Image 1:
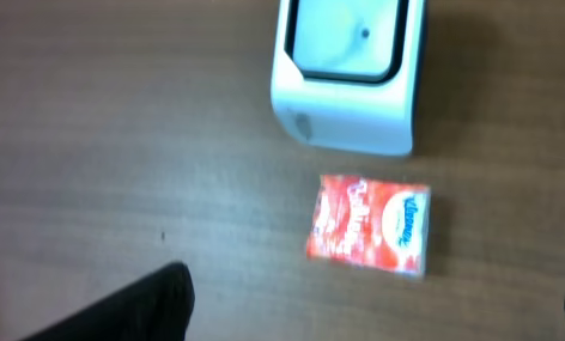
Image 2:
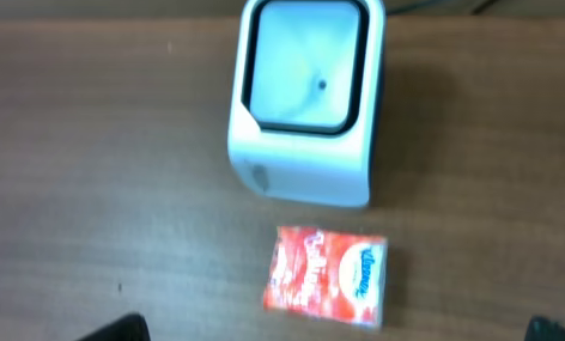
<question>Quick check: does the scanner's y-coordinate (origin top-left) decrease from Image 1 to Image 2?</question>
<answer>No</answer>
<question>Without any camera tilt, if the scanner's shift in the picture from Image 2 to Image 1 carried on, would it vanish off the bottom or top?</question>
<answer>Top</answer>
